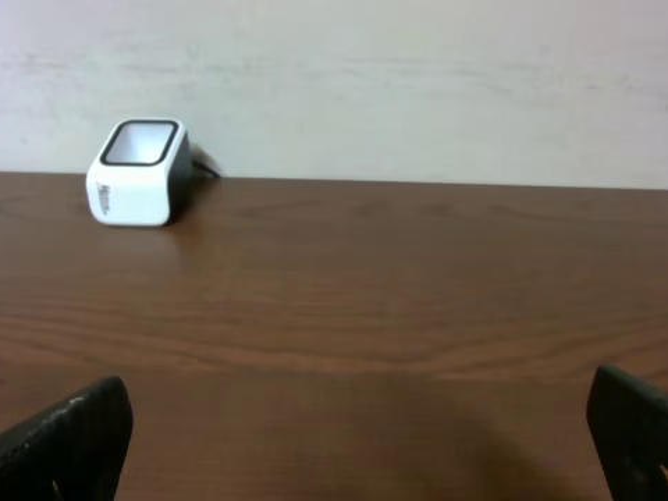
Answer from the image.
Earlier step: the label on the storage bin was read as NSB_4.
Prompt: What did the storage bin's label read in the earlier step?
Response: The storage bin's label read NSB_4.

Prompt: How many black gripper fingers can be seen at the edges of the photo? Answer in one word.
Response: Two

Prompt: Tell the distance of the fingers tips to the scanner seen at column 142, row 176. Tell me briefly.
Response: The scanner seen at column 142, row 176 is located 17.4 inches from the end effector's fingertips.

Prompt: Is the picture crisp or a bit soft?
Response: The picture is a bit soft, with fine details slightly blurred.

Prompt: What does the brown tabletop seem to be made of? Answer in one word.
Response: Wood

